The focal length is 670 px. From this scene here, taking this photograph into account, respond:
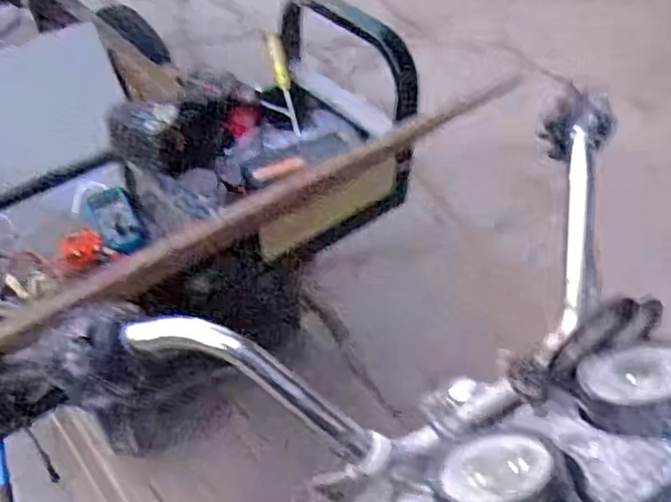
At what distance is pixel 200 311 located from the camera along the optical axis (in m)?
1.003

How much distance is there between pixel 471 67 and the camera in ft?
8.466

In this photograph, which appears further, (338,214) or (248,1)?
(248,1)

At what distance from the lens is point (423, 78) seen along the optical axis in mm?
2668

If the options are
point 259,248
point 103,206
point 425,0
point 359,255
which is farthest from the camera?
point 425,0

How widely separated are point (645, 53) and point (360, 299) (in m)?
1.225

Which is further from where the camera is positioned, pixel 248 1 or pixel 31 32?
pixel 248 1

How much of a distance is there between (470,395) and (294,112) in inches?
29.92

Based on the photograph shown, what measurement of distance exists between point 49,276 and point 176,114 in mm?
310

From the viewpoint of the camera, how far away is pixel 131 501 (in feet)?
3.801

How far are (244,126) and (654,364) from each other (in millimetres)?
845

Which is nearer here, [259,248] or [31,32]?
[259,248]

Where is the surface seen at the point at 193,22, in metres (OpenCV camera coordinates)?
(-0.532, -0.855, 2.515)

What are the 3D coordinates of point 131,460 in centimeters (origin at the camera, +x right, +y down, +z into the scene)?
(-36.2, 37.1, 119.0)

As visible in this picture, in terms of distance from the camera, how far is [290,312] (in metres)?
1.109

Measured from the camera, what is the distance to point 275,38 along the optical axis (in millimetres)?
1211

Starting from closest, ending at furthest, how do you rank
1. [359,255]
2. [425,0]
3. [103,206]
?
1. [103,206]
2. [359,255]
3. [425,0]

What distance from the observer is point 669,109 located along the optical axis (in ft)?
6.861

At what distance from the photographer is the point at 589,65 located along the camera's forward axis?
2289 mm

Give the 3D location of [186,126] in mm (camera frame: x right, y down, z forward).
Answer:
(-240, -201, 1082)

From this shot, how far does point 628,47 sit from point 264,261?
1705mm

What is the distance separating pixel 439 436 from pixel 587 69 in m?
2.069

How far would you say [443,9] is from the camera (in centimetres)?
250.3
